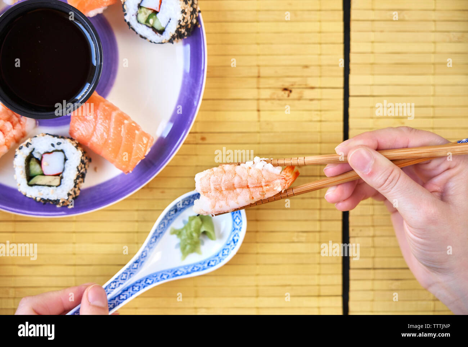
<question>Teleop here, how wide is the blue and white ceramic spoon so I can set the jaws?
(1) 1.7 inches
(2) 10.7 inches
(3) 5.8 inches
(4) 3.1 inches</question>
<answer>(1) 1.7 inches</answer>
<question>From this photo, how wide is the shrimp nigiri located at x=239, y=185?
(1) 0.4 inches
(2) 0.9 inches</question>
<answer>(2) 0.9 inches</answer>
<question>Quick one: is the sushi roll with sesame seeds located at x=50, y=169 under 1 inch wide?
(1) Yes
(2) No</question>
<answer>(2) No</answer>
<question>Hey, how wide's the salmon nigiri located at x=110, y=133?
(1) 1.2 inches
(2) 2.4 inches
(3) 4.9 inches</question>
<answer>(1) 1.2 inches</answer>
